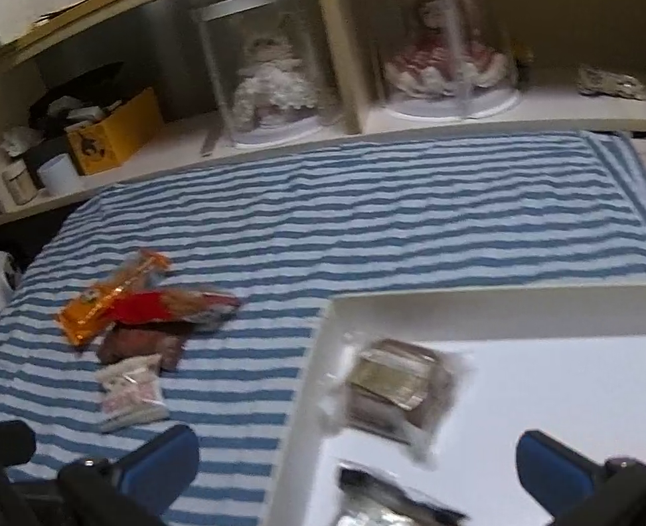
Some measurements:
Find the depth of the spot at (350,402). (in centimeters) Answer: 32.6 cm
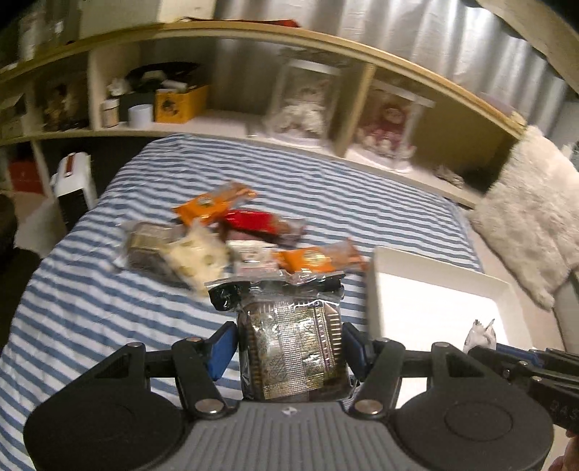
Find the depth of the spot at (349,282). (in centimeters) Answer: 38.8 cm
